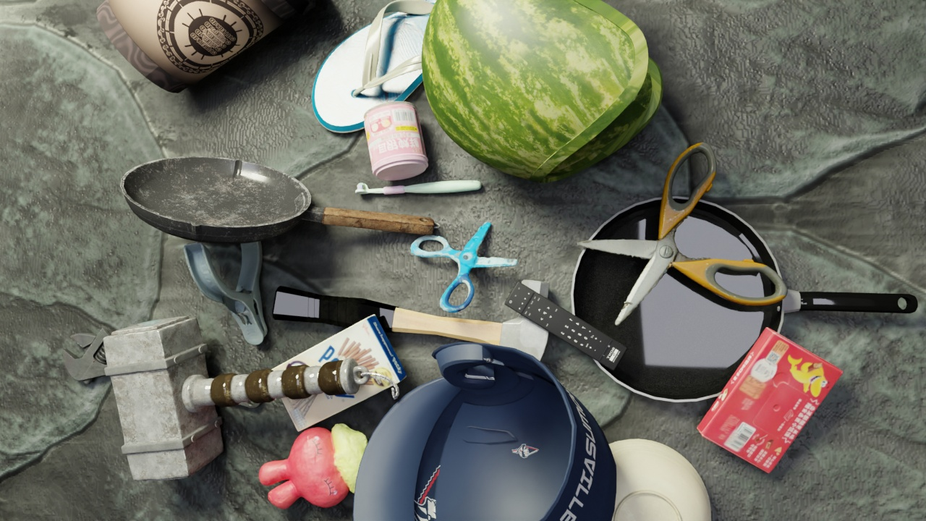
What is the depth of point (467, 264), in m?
0.76
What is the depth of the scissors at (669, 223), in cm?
72.1
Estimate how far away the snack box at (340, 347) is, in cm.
76.6
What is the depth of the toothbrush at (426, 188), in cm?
80.8
